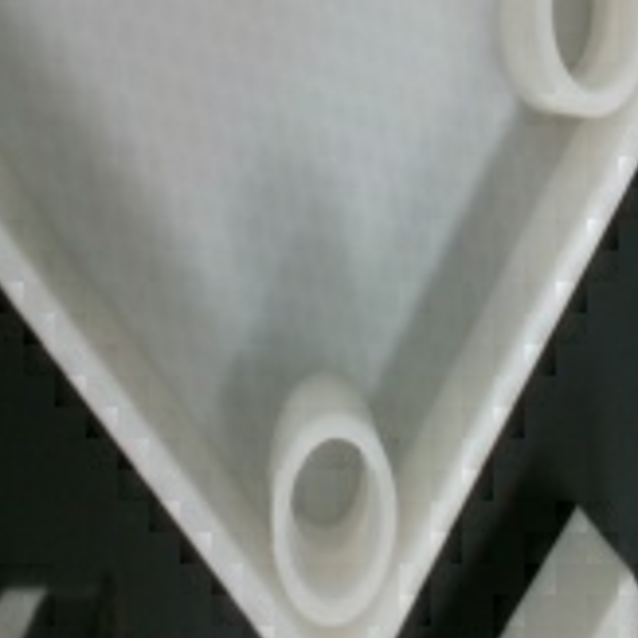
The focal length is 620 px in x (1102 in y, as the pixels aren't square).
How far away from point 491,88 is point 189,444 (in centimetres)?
10.6

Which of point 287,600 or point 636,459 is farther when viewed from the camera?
point 636,459

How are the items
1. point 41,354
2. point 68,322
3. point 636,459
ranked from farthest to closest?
point 636,459 → point 41,354 → point 68,322

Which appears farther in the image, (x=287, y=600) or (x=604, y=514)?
(x=604, y=514)

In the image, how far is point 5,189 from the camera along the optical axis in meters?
0.164

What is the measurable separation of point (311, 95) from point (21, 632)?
12.1 centimetres

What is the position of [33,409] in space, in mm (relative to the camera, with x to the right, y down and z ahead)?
(-80, 14, 179)

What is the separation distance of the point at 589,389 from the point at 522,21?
0.248 ft

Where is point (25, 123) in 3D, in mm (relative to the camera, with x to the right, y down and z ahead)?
(-79, -30, 170)

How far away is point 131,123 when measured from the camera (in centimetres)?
17.3

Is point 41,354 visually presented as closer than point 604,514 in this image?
Yes

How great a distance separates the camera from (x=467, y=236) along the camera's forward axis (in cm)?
18.8

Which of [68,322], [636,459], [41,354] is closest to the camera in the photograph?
[68,322]

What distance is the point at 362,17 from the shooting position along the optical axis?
0.581ft

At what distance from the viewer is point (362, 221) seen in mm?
183

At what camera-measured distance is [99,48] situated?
0.170 meters

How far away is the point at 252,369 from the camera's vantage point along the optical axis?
7.26 inches

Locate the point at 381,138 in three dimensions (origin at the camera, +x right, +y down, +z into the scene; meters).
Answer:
(0.019, -0.030, 0.181)

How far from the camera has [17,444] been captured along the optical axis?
7.06 inches

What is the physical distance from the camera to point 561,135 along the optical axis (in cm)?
18.7

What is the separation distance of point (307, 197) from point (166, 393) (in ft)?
0.170

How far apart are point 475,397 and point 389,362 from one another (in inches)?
1.12

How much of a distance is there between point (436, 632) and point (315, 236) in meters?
0.085
